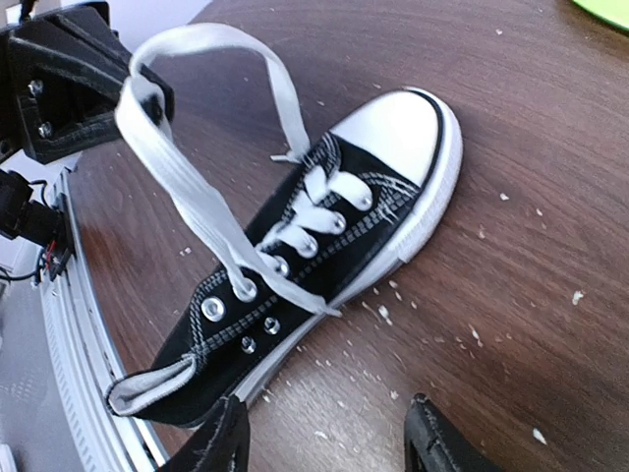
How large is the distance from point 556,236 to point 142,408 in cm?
23.3

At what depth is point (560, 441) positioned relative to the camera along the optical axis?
0.342ft

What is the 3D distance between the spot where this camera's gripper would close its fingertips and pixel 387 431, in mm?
75

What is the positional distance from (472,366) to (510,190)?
0.096m

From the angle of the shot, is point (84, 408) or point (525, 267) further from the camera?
point (84, 408)

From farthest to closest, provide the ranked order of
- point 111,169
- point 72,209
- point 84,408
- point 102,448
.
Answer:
1. point 72,209
2. point 111,169
3. point 84,408
4. point 102,448

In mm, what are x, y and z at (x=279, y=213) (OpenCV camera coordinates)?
(-22, -11, 185)

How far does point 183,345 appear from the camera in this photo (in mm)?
170

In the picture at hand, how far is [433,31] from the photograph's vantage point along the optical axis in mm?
234

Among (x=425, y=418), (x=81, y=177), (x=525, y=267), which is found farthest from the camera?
(x=81, y=177)

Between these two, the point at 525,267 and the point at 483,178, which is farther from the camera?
the point at 483,178

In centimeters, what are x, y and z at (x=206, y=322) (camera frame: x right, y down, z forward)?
(-4.9, 3.9, 13.8)

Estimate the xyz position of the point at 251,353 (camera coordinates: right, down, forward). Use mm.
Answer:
(-34, 60, 159)

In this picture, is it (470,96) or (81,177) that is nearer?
(470,96)

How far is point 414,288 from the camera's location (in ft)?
0.551

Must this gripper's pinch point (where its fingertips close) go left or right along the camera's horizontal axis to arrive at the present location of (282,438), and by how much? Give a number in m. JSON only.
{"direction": "left", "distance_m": 0.023}

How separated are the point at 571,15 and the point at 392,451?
338mm

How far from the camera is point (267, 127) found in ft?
0.891

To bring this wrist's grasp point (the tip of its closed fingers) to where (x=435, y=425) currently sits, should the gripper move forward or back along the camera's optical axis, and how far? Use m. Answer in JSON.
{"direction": "back", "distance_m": 0.022}

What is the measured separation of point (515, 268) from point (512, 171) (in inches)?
2.24

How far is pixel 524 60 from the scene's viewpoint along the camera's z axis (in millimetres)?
186

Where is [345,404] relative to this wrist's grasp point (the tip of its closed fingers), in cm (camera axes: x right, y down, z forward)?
(1.2, 3.5, 6.6)

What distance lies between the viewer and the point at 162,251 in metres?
0.274

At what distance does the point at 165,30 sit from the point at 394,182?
0.643 m

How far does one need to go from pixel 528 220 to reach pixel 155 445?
0.960 ft

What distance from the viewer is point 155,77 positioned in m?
0.104

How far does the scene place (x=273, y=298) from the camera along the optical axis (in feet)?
0.481
